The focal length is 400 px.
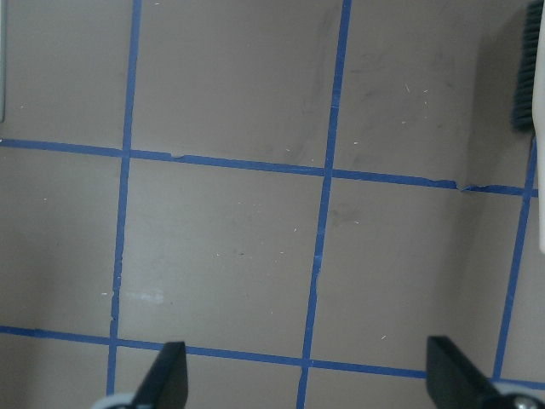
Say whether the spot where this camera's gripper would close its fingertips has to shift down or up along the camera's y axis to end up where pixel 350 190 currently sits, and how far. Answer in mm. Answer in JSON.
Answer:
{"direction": "up", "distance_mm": 76}

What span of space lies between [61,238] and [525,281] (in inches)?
22.45

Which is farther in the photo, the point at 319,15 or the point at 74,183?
the point at 74,183

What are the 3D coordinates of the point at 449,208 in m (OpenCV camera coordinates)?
(0.209, 0.003, 0.470)

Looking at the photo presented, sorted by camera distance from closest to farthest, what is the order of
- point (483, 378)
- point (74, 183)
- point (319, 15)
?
1. point (483, 378)
2. point (319, 15)
3. point (74, 183)

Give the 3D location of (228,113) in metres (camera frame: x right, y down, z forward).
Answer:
(-0.053, -0.109, 0.467)

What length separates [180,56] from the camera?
462mm

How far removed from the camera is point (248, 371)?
0.499 meters

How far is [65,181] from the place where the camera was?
0.482m

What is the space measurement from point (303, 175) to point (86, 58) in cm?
29.2

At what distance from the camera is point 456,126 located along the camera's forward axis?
0.460 m

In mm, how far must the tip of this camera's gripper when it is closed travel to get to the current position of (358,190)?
332

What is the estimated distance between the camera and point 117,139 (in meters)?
0.475

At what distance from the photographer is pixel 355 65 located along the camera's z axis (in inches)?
18.00

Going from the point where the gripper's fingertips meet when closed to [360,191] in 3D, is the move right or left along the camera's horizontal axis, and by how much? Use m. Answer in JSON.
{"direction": "right", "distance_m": 0.092}

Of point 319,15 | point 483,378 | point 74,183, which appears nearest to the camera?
point 483,378

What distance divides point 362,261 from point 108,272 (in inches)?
12.34

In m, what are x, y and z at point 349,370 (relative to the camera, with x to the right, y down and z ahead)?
(0.095, 0.206, 0.495)

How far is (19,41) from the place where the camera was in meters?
0.467

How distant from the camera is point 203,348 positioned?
1.634ft

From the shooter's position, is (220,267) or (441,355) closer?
(441,355)

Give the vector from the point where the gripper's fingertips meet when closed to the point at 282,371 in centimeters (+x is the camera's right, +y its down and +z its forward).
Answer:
(-0.1, 15.0, 33.7)

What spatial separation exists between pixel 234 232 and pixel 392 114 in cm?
23.3

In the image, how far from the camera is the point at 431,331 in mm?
486

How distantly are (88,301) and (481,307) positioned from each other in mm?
486

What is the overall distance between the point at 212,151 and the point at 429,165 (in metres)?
0.258

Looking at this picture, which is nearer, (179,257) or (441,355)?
(441,355)
